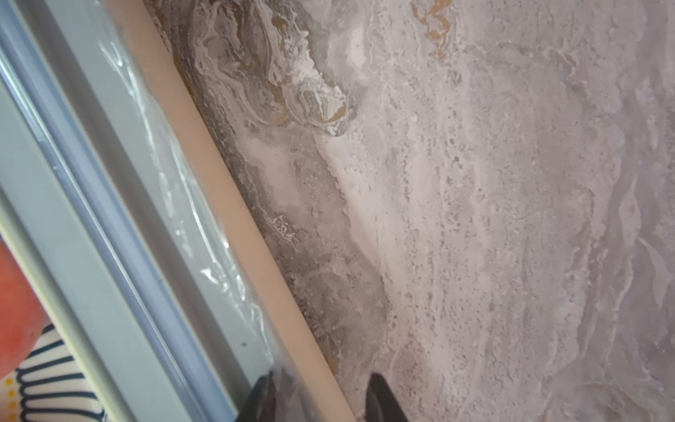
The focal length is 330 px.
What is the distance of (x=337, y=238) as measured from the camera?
0.157 meters

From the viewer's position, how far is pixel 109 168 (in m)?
0.083

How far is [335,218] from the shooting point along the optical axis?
0.156 metres

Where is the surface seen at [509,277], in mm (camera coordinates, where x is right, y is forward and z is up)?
(85, 173, -31)

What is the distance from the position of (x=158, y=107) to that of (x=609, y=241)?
213 millimetres

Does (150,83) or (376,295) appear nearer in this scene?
(150,83)

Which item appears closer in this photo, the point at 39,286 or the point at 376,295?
the point at 39,286

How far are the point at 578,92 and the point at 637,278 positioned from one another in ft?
0.315

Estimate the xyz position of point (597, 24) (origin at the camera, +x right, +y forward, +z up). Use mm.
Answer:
(126, 171, 85)

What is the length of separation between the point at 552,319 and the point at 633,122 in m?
0.102

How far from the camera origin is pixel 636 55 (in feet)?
0.575

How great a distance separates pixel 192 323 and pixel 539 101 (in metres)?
0.177

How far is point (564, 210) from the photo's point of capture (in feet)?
0.575

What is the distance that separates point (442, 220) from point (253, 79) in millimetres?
107

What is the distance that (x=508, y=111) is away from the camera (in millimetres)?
166

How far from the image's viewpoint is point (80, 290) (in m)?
0.085

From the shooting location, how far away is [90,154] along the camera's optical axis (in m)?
0.081

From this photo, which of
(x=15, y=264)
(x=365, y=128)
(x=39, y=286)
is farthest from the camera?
(x=365, y=128)

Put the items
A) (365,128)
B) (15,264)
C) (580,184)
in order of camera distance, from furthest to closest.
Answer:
(580,184) → (365,128) → (15,264)

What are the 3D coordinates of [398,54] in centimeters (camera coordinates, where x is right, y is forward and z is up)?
(2.7, 15.5, 6.7)

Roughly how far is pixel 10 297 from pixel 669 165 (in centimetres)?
29.2

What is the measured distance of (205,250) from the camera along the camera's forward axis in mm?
90

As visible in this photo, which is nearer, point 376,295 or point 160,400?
point 160,400
